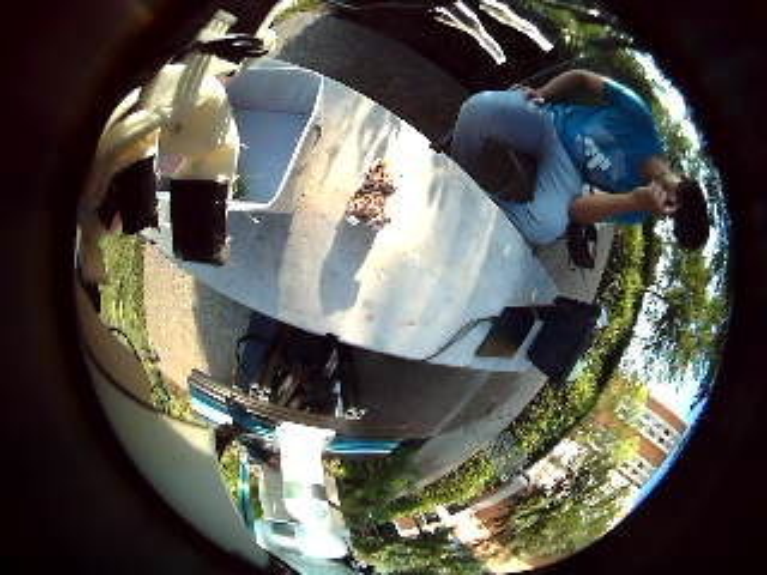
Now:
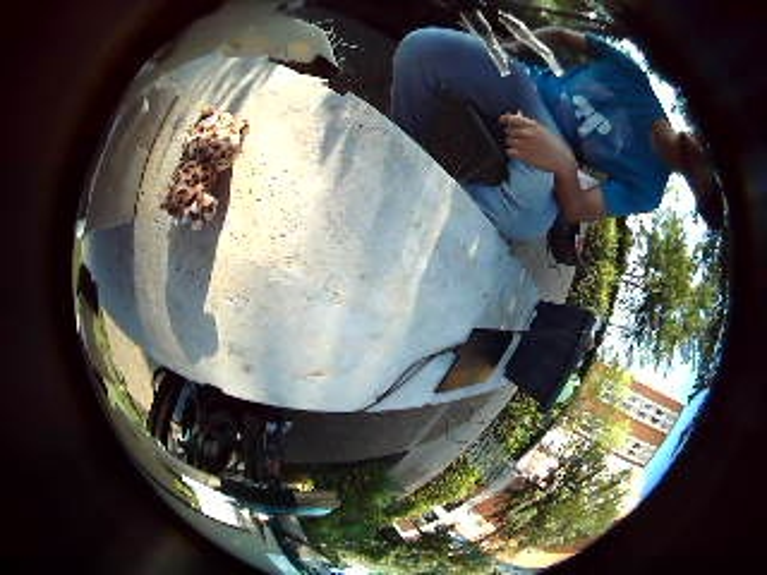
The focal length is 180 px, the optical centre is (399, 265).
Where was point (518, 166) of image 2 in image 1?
[539, 189]
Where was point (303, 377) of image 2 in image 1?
[403, 326]
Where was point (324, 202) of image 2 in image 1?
[432, 218]
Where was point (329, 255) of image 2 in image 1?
[433, 249]
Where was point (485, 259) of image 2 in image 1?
[515, 257]
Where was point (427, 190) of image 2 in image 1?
[482, 213]
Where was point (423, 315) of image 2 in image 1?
[475, 289]
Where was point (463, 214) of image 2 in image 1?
[502, 227]
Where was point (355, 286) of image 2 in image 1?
[443, 268]
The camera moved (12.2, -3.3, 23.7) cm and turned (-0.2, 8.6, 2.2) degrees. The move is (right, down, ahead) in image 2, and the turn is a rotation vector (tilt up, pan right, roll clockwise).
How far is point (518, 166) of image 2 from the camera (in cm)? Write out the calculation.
Match in image 1: (539, 189)
Lens distortion: too large to triangulate
Depth ≈ 40.1 cm
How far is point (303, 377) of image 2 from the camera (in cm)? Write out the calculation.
Match in image 1: (403, 326)
Lens distortion: too large to triangulate
Depth ≈ 28.1 cm
